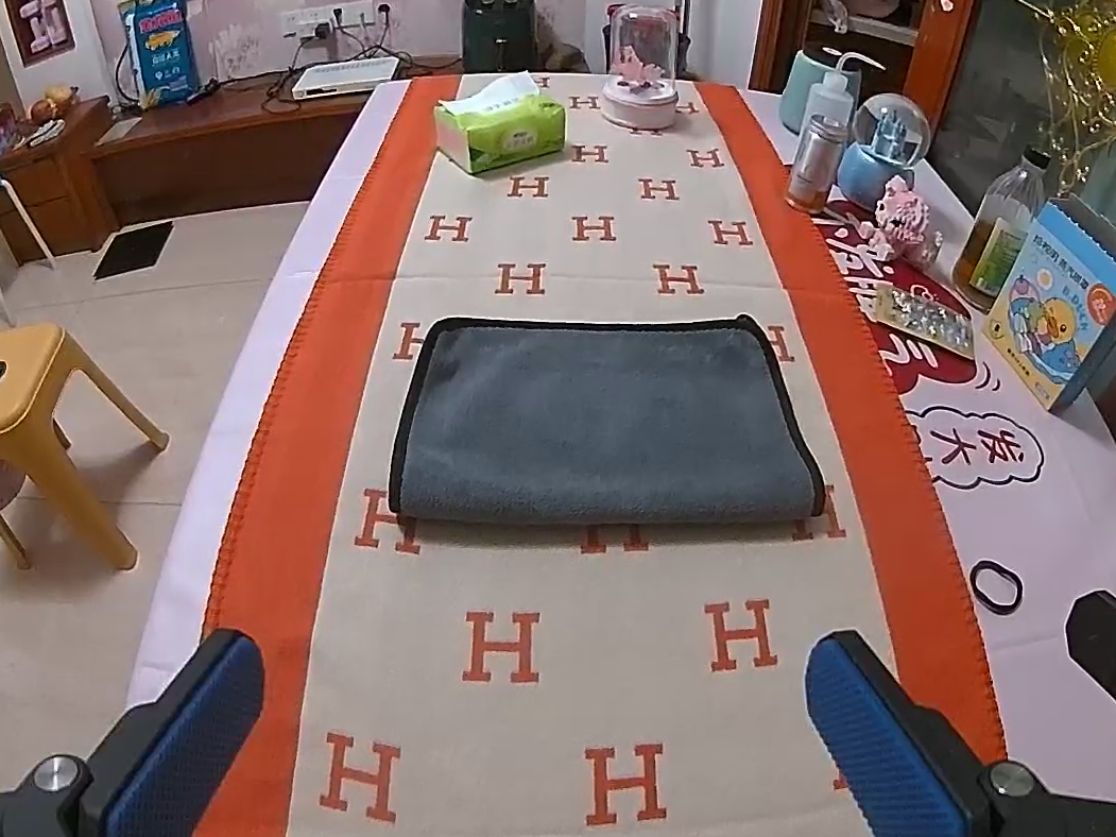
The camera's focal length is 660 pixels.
(1) Distance of the grey towel at (522, 420) relative to the green tissue box at (505, 122)? A rough figure will do.
Solution: approximately 42 centimeters
(2) Sanity check: how long is the grey towel really? A rough figure will do.
Solution: approximately 29 centimeters
(3) Pick the nearer of the green tissue box and the grey towel.
Solution: the grey towel
